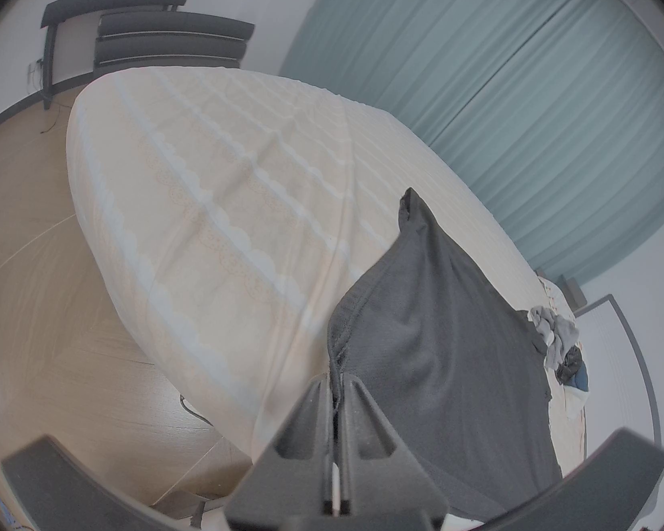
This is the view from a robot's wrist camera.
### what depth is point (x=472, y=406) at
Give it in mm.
169 millimetres.

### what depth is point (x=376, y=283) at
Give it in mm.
194 millimetres.

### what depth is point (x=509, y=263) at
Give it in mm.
633 millimetres.

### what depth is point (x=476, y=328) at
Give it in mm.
248 millimetres.

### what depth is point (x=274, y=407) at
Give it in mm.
114 millimetres.

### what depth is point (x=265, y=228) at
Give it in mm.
180 millimetres.

